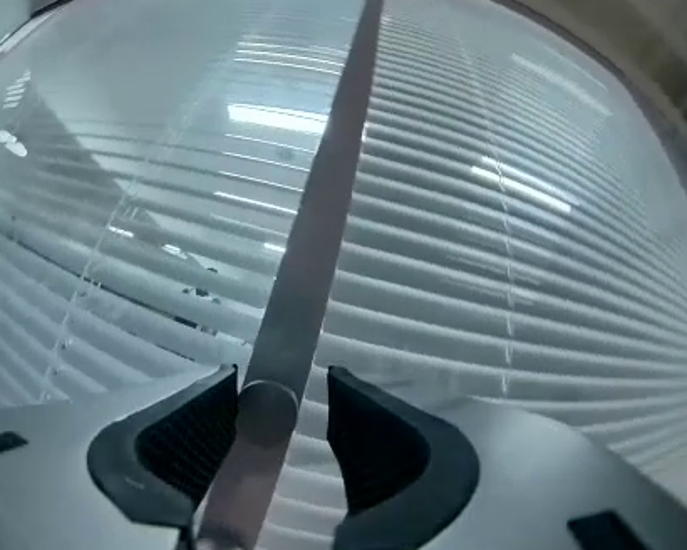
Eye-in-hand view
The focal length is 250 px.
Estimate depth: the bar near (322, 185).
Approximately 7.0 inches.

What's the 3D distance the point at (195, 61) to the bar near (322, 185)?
Approximately 10.7 inches.

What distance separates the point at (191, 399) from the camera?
Approximately 2.6 inches.

